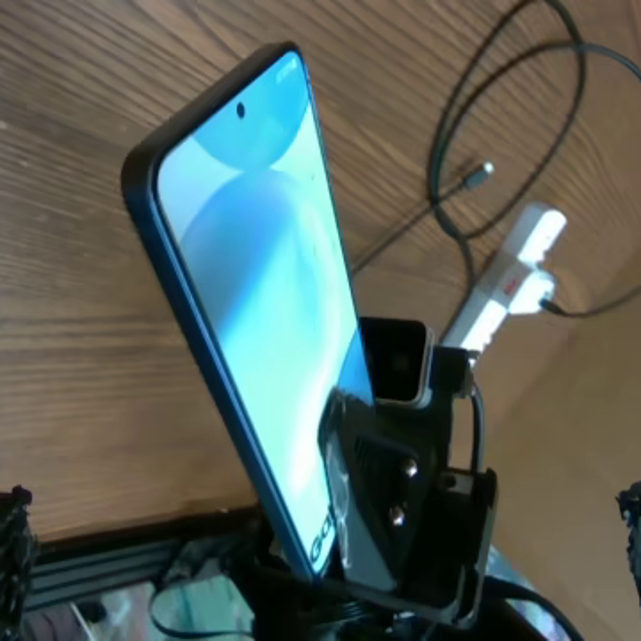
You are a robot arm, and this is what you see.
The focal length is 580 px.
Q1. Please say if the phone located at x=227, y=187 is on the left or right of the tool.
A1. left

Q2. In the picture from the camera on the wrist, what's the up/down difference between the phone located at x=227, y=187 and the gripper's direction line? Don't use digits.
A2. up: four centimetres

